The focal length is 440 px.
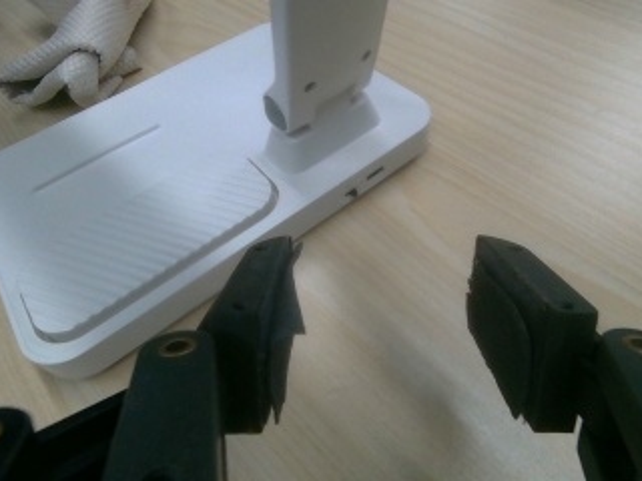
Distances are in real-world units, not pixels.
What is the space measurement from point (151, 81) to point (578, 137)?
201 mm

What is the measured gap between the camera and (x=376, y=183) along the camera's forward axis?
0.18m

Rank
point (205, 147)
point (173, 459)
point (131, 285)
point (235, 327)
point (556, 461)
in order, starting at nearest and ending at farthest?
point (173, 459)
point (235, 327)
point (556, 461)
point (131, 285)
point (205, 147)

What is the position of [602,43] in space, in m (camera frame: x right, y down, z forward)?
(0.150, -0.105, 0.222)

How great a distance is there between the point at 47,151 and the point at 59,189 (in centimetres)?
2.7

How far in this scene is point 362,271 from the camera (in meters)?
0.16

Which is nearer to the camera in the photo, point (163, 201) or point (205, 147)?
point (163, 201)

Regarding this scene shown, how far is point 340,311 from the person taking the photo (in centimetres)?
15.3

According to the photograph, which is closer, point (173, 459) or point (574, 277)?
point (173, 459)

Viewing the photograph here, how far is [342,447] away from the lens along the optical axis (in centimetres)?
12.8

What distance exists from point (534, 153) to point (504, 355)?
0.13m

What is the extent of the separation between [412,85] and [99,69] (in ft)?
0.52

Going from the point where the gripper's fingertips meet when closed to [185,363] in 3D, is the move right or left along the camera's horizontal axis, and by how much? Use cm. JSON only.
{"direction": "left", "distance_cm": 3.4}

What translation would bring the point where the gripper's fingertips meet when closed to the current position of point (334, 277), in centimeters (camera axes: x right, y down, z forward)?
(-1.0, 0.7, 4.8)

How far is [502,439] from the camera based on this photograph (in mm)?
124

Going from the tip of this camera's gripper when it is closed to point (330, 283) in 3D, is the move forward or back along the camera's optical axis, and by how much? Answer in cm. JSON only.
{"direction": "forward", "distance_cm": 4.7}

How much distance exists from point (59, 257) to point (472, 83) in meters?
0.20

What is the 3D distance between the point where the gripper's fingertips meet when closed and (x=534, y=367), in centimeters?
4.8

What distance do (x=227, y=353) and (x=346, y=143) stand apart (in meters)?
0.12

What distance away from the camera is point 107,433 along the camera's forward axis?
6.5 cm

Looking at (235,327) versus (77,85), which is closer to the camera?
(235,327)

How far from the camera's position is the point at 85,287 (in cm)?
14.2

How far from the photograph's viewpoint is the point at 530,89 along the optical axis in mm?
207

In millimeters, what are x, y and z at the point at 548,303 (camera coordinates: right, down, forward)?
(37, 10, 68)

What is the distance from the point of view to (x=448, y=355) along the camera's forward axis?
140 mm

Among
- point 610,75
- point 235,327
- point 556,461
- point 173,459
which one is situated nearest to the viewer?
point 173,459

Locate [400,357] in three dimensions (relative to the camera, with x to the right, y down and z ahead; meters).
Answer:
(0.026, 0.038, 0.141)
